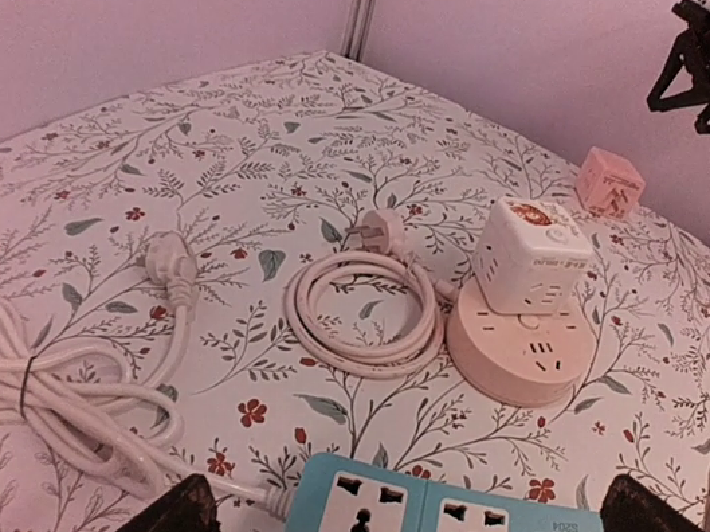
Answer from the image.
### Which sideways direction, left or right, would not bring the gripper nearer to the white cube socket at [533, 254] as the camera sees it? Return JSON.
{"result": "left"}

### If the white cube socket were pushed sideways toward the image's nearest edge, would it go left or right? Return JSON.
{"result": "right"}

